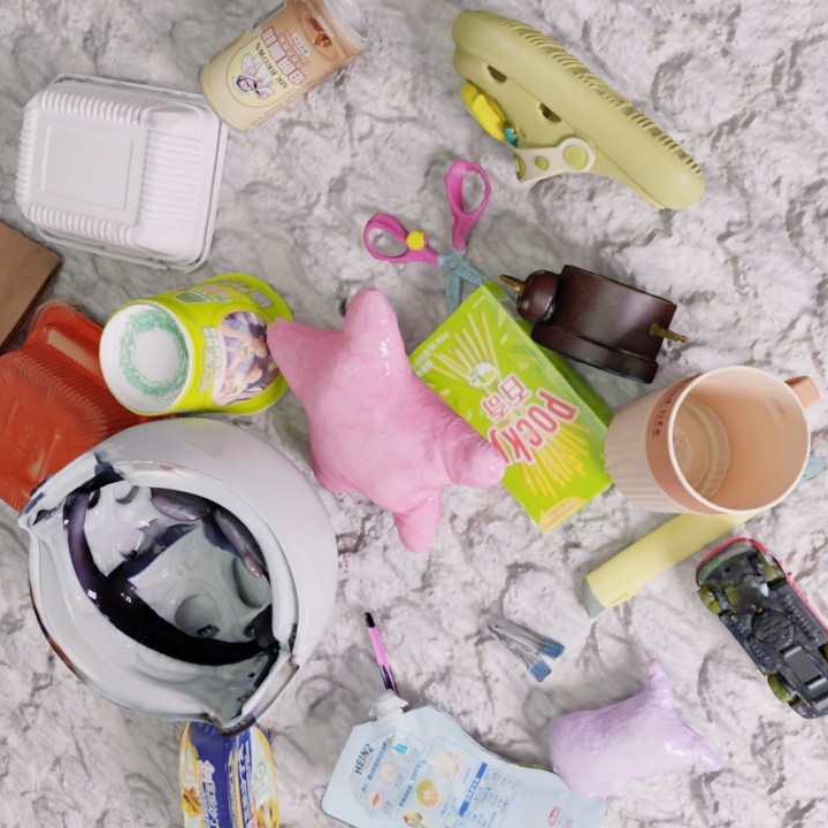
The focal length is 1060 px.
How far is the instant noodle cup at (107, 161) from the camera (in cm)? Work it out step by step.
Edges: (18, 152), (220, 183)
Real span ≈ 15.9 cm
Span in pixels = √((220 − 18)² + (183 − 152)²) = 204 px
Distance from the camera = focal length × real span / span in pixels = 1060 × 15.9 / 204 = 82.6 cm
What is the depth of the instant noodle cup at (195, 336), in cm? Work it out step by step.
Edges: (109, 319), (292, 319)
Real span ≈ 13.4 cm
Span in pixels = 292 − 109 = 183 px
Distance from the camera = focal length × real span / span in pixels = 1060 × 13.4 / 183 = 77.6 cm
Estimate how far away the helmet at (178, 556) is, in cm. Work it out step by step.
Edges: (28, 574), (337, 574)
Real span ≈ 22.7 cm
Span in pixels = 337 − 28 = 309 px
Distance from the camera = focal length × real span / span in pixels = 1060 × 22.7 / 309 = 77.9 cm
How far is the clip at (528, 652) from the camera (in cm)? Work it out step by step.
Edges: (492, 617), (549, 674)
Real span ≈ 5.7 cm
Span in pixels = √((549 − 492)² + (674 − 617)²) = 81 px
Distance from the camera = focal length × real span / span in pixels = 1060 × 5.7 / 81 = 74.6 cm
